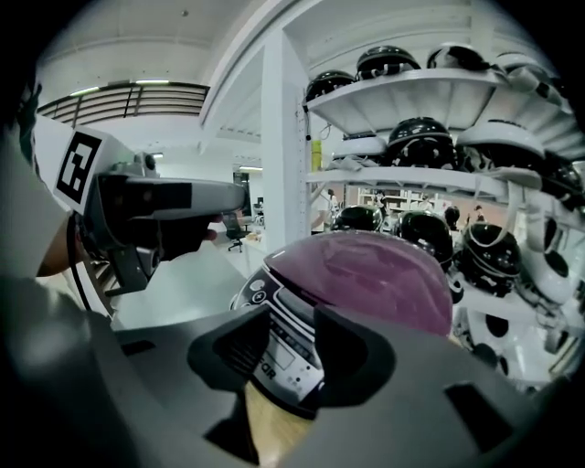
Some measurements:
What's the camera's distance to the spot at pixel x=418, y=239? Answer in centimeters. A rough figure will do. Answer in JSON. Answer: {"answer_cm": 47}
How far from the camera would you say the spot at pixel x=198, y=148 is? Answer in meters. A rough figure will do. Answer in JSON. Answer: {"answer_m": 2.92}
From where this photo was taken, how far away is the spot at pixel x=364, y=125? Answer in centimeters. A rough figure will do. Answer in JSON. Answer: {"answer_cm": 77}
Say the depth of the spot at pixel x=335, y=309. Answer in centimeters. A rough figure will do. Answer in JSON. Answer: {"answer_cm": 8}
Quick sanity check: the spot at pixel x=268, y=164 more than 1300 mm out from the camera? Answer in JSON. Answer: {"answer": false}
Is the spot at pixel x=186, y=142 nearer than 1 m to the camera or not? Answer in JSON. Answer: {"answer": false}
